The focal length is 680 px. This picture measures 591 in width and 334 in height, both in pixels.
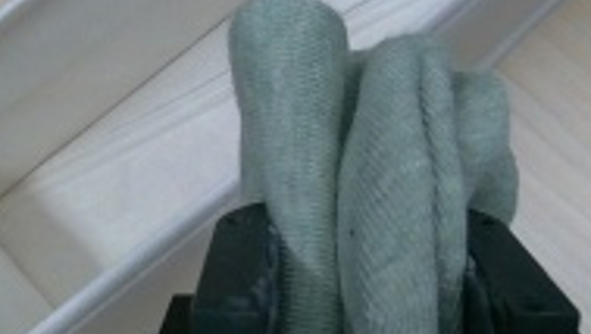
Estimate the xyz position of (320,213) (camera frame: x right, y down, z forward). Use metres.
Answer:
(0.003, 0.006, 0.092)

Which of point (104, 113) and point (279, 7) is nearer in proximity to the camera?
point (279, 7)

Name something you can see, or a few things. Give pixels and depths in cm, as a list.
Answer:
- rolled grey-green cloth [370,220]: 8.6 cm

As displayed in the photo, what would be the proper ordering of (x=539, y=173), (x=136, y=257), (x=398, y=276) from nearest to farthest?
1. (x=398, y=276)
2. (x=136, y=257)
3. (x=539, y=173)

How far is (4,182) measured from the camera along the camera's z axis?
0.992 feet

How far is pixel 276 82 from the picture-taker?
0.321 ft

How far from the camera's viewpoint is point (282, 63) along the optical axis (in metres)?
0.098

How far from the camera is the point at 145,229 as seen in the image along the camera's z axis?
0.306m

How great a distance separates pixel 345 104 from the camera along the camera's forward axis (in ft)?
0.347

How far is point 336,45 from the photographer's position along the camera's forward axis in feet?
0.341

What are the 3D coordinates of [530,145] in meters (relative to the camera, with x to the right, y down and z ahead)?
(0.110, -0.010, 0.320)

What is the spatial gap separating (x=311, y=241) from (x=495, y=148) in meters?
0.037

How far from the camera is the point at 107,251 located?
30.3 centimetres

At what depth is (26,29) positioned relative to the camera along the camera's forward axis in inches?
9.72

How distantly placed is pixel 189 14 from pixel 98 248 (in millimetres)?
114

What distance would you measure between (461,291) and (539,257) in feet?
0.767

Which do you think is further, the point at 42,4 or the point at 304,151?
the point at 42,4

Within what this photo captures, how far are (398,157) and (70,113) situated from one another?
0.243 m
